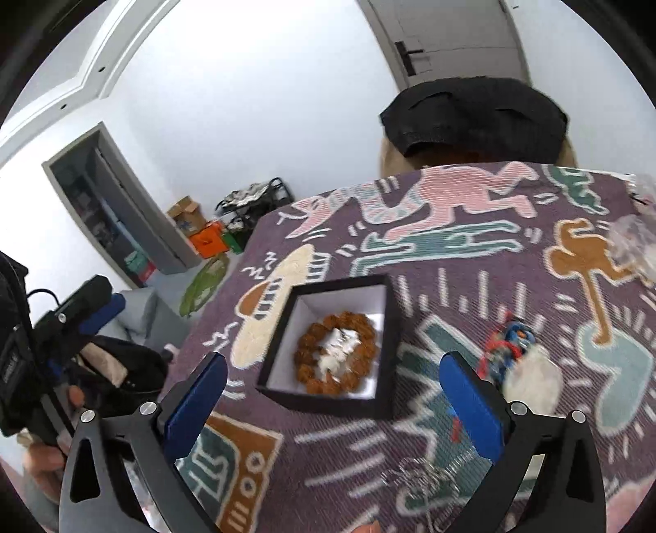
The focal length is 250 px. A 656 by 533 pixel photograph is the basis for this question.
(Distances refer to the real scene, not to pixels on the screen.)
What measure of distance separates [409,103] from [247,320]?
60.6 cm

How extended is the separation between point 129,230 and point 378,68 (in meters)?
3.092

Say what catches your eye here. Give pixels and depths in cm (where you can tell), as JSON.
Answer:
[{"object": "black garment", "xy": [472, 119], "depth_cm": 42.5}, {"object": "brown bead bracelet", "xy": [312, 332]}, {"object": "silver chain", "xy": [422, 478]}]

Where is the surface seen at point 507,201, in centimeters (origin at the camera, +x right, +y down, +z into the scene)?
(26.3, -12.1, 29.7)

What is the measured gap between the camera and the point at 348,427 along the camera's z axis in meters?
0.193

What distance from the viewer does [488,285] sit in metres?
0.229

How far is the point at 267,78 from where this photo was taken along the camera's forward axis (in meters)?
1.212

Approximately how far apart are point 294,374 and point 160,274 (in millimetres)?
3638

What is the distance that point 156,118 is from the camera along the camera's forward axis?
147.0 cm

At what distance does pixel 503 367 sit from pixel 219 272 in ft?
7.638

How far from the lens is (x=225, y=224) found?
2.049 meters

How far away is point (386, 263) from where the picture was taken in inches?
12.36

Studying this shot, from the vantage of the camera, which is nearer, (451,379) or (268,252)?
(451,379)

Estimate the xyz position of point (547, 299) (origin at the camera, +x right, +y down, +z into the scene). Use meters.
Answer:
(0.216, 0.017, 0.184)

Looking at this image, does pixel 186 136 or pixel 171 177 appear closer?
pixel 186 136

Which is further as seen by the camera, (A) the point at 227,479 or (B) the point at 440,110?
(B) the point at 440,110

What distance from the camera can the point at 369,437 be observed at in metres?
0.179

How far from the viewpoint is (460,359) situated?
9.5 centimetres
